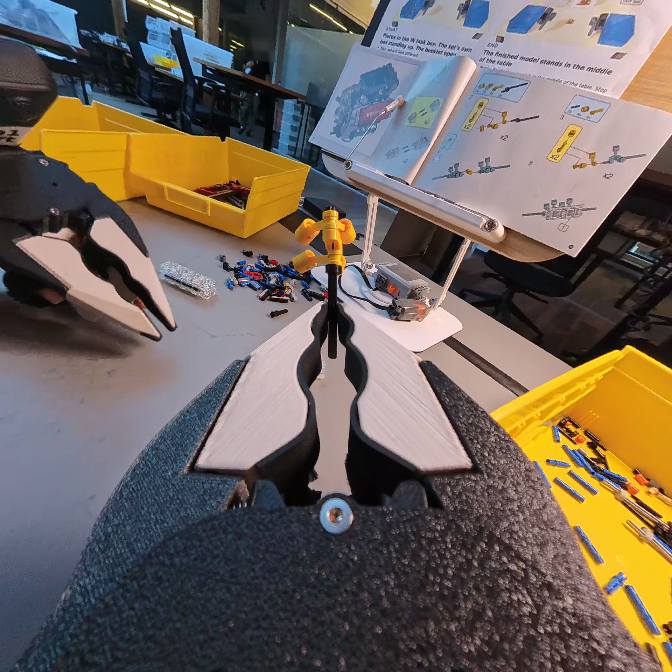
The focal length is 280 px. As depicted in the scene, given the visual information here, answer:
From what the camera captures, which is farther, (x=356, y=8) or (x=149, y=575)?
(x=356, y=8)

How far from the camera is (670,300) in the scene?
11.093 feet

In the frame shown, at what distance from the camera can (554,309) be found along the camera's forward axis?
272.9cm

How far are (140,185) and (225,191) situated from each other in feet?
0.591

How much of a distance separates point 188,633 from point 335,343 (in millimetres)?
114

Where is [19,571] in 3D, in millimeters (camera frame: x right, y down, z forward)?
(-151, 113, 135)

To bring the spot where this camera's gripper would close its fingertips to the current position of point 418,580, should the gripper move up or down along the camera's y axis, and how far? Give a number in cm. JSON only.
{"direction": "down", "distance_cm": 5.3}

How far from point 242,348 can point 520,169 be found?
32.8cm

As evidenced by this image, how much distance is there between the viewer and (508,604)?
0.137ft

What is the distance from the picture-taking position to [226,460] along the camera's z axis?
65 millimetres

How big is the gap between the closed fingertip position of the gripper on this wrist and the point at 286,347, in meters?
0.056

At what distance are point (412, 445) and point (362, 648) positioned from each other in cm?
3.8

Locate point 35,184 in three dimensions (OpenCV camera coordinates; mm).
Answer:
(-218, -110, 205)

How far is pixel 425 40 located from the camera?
324 mm

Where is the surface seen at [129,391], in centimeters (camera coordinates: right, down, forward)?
(-16.1, 4.4, 22.0)

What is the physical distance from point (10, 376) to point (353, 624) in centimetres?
29.0

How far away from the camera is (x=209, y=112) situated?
2786 millimetres

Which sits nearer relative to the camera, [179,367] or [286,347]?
[286,347]

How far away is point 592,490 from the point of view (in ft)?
0.823

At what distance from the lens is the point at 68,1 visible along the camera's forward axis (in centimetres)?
394.0

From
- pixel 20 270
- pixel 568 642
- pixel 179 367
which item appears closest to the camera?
pixel 568 642

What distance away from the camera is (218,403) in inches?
3.14

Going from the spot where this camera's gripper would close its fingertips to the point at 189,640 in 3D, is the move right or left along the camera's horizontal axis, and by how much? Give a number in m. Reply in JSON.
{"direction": "left", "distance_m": 0.020}

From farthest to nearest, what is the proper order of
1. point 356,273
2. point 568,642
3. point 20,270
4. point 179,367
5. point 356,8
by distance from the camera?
point 356,8 > point 356,273 > point 179,367 > point 20,270 > point 568,642

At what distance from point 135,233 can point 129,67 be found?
6.488m

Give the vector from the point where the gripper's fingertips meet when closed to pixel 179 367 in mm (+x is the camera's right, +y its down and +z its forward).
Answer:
(-138, 42, 97)

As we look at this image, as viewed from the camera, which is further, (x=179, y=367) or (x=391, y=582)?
(x=179, y=367)
